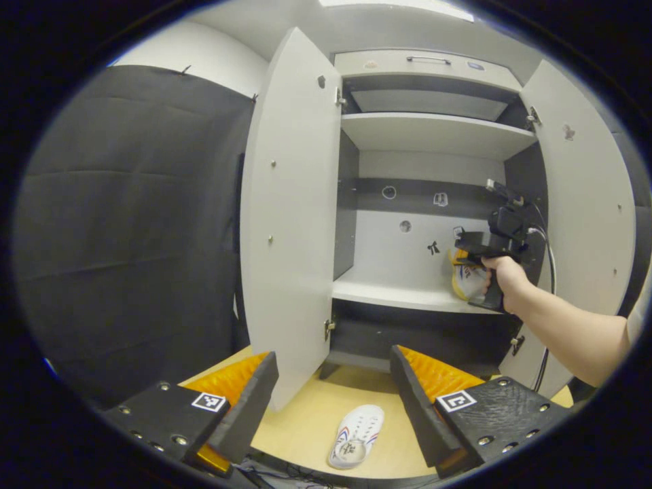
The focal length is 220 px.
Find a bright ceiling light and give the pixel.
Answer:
[396,3]

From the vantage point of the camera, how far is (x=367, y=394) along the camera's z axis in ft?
1.521

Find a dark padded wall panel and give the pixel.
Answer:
(130, 224)

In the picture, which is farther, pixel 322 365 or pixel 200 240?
pixel 200 240

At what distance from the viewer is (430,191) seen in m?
0.608

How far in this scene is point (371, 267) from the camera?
72.4cm

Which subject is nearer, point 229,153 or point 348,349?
point 348,349

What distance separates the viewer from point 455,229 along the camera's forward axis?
0.594 metres

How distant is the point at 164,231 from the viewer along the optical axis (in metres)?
0.749

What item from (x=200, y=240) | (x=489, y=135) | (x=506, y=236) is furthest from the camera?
(x=200, y=240)

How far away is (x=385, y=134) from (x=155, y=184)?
2.994ft

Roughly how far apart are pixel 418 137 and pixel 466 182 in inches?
8.99

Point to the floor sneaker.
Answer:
(356, 435)

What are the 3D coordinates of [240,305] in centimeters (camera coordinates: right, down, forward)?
(-47.4, 37.6, 108.3)

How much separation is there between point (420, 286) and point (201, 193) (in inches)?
39.08

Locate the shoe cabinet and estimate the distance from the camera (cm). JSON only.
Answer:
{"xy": [428, 132], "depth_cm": 44.7}

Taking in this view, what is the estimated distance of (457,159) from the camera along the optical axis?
552 millimetres

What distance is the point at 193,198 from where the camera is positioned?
859mm

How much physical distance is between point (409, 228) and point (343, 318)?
0.433m

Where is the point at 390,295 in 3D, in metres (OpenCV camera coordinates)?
(0.143, 0.130, 0.457)

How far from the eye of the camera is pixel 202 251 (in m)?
0.882
